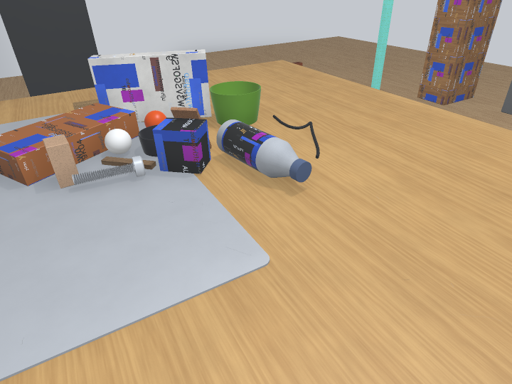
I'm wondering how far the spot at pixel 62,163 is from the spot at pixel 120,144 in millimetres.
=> 104 millimetres.
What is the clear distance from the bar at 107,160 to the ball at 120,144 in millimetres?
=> 12 millimetres.
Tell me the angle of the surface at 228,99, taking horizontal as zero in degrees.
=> 85 deg.
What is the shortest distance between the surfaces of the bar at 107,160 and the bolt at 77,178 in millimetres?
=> 6 millimetres.
